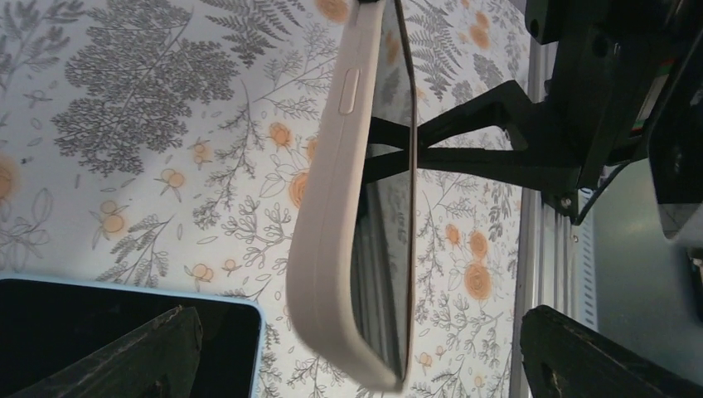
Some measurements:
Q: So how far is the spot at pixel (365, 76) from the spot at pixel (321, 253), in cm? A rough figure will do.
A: 5 cm.
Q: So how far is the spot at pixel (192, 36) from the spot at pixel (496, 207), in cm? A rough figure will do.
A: 36 cm.
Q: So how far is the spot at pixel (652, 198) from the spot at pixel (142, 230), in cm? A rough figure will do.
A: 84 cm.
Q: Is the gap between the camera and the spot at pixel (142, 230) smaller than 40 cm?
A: Yes.
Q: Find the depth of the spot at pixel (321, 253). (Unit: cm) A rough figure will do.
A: 7 cm.
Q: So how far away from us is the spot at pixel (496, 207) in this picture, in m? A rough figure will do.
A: 0.43 m.
